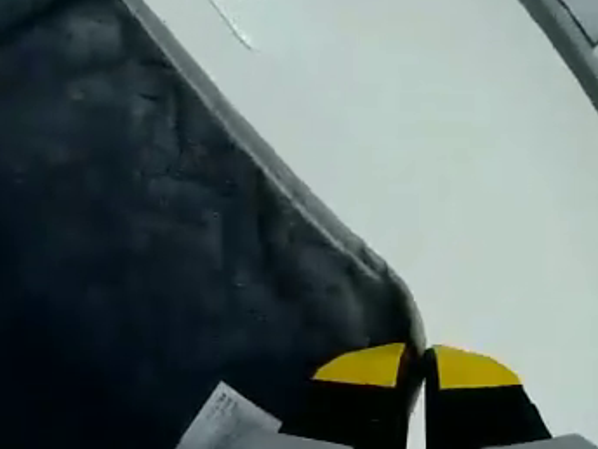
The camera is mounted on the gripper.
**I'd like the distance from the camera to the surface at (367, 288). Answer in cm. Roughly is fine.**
Roughly 16 centimetres.

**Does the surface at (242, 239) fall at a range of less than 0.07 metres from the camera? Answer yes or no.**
No.

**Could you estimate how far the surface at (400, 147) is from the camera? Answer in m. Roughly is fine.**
Roughly 0.24 metres.

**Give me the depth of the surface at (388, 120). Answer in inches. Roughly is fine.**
Roughly 10 inches.

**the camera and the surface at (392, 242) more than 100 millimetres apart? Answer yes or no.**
Yes.

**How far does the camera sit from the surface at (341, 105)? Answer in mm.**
Roughly 230 millimetres.

